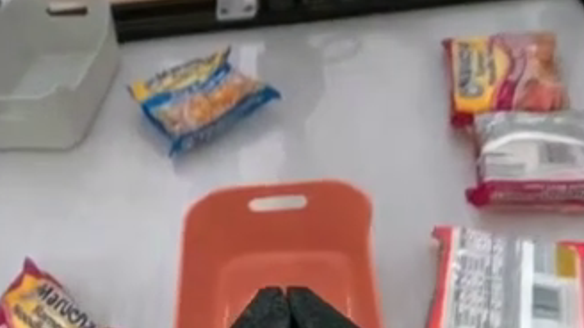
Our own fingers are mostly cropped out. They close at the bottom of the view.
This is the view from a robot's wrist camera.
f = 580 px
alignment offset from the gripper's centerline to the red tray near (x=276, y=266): right by 0.7in; down by 6.2in
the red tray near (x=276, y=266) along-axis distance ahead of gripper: 14.1in
